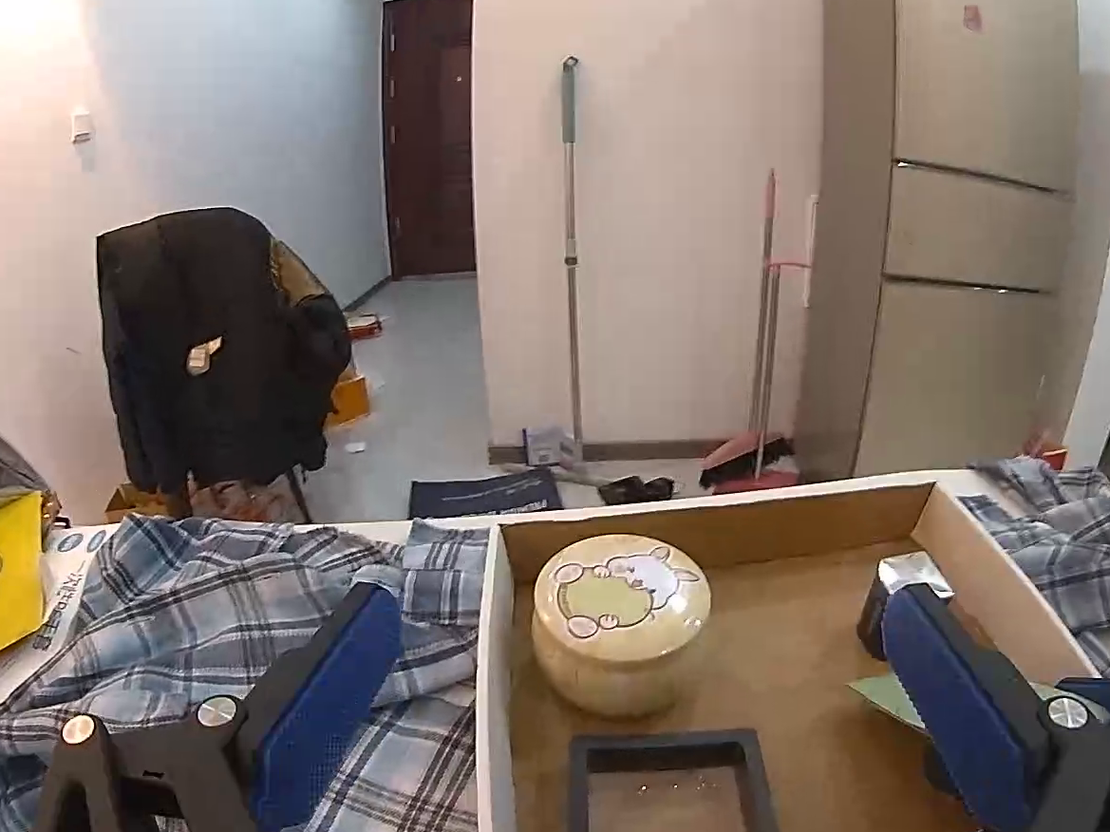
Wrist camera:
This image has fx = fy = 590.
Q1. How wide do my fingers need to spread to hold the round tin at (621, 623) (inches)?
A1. Close to 2.6 in.

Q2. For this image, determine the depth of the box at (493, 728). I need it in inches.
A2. It's 6.9 in away.

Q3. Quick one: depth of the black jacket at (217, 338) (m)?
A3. That's 1.033 m.

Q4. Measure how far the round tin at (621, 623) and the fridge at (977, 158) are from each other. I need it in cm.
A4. It's about 125.1 cm.

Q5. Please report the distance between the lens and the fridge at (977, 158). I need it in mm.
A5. Estimated at 1009 mm.

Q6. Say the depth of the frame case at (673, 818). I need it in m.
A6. Approximately 0.175 m.

